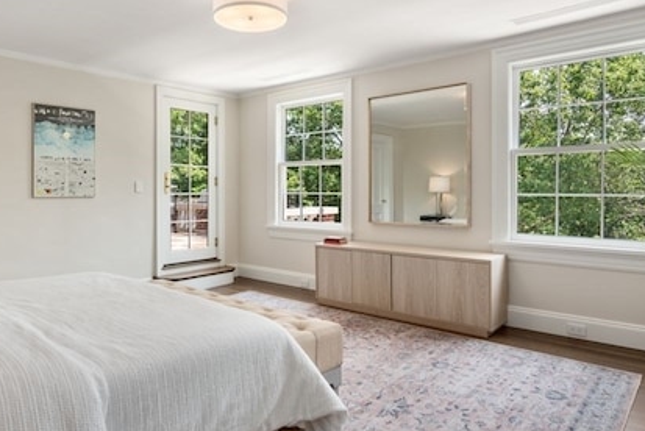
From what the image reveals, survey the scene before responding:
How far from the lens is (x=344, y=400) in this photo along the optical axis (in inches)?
106

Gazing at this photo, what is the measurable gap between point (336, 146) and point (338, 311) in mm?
1838

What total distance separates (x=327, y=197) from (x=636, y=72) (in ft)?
10.0

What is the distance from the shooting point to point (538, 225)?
4.10 m

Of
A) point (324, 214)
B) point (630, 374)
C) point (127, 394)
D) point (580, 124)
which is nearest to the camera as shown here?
point (127, 394)

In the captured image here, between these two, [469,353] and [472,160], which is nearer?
[469,353]

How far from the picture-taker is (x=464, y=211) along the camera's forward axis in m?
4.38

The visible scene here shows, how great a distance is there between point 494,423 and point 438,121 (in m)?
2.83

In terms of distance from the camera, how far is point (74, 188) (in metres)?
4.58

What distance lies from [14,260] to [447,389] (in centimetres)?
381

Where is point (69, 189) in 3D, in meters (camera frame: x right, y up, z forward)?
(-2.49, 0.26, 4.54)

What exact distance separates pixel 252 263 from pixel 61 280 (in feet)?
11.0

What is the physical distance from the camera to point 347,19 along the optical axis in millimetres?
3472

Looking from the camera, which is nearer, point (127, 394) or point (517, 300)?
point (127, 394)

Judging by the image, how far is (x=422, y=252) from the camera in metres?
4.25

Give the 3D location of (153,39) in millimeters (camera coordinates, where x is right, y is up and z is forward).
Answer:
(-1416, 1475, 3846)

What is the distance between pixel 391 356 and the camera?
3396 mm

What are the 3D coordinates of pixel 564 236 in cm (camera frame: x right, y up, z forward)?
(197, -16, 398)

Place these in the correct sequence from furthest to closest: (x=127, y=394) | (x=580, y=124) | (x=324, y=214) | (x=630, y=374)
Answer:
1. (x=324, y=214)
2. (x=580, y=124)
3. (x=630, y=374)
4. (x=127, y=394)

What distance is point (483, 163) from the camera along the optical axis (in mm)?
4260

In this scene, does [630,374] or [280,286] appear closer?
[630,374]

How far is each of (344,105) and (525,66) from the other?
1.86 m

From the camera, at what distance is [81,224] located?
4676 millimetres
